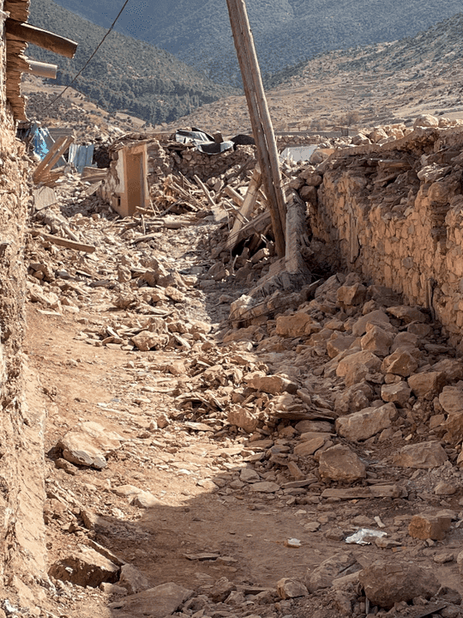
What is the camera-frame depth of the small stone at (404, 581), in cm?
352.9
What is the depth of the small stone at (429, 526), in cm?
468.4
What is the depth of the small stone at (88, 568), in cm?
402.3
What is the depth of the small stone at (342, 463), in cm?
563.7
